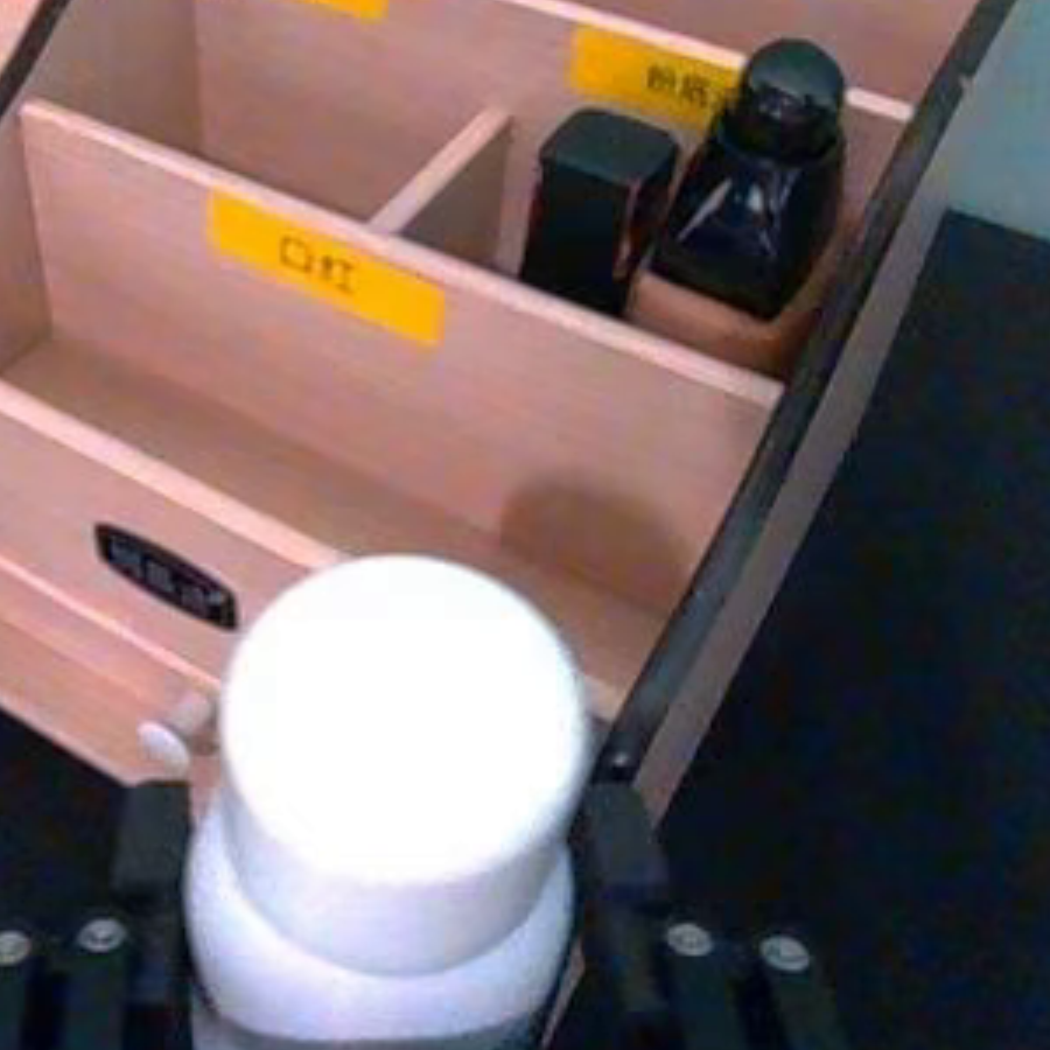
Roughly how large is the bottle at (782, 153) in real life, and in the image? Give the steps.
True span ≈ 4.2 cm
Endpoints: (712, 295), (831, 57)
Apparent span = √((831 - 712)² + (295 - 57)²) = 266 px
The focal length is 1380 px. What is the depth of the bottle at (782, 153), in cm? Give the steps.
Distance from the camera = focal length · true span / apparent span = 1380 · 4.2 / 266 = 21.8 cm
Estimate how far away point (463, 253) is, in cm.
28.9
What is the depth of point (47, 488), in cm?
24.3
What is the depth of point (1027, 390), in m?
0.371
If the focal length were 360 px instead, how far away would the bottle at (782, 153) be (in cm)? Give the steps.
Distance from the camera = focal length · true span / apparent span = 360 · 4.2 / 266 = 5.7 cm
